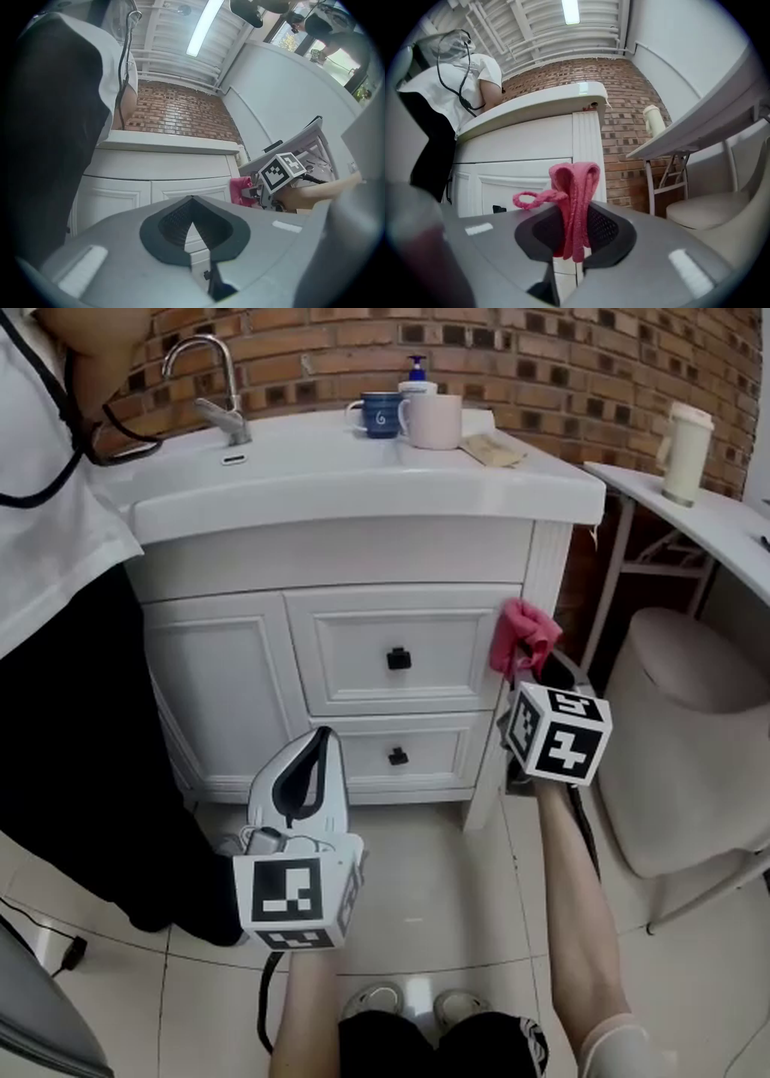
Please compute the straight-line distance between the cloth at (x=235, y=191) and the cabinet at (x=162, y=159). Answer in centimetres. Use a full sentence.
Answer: The estimated distance from the cabinet at (x=162, y=159) to the cloth at (x=235, y=191) is 27.5 centimetres.
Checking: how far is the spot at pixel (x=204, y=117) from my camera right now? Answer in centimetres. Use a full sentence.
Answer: The estimated depth of the spot at pixel (x=204, y=117) from the camera is 126.4 centimetres.
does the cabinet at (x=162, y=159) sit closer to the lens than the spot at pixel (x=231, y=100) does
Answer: yes
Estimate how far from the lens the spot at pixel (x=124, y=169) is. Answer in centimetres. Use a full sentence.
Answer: The camera is separated from the spot at pixel (x=124, y=169) by 23.0 centimetres.
